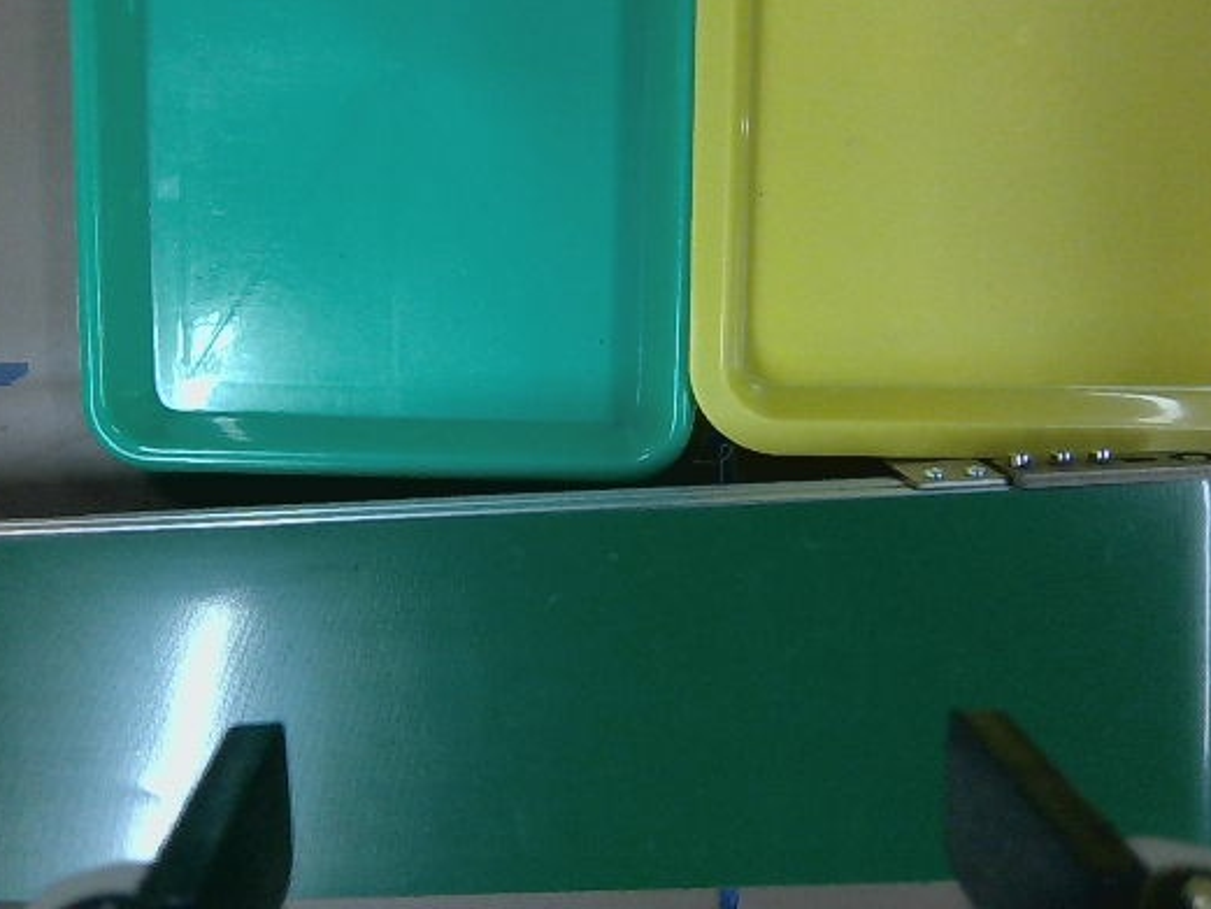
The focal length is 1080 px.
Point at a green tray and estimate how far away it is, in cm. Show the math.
Position in the image: (382, 24)
Edge pixels: (77, 134), (689, 134)
Span in pixels = 689 - 77 = 612 px
Real span ≈ 24.9 cm
Distance from the camera = focal length × real span / span in pixels = 1080 × 24.9 / 612 = 43.9 cm
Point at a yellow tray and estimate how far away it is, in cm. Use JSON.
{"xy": [982, 47], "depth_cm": 43.5}
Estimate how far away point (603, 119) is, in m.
0.446
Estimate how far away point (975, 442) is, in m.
0.425
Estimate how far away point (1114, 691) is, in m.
0.396
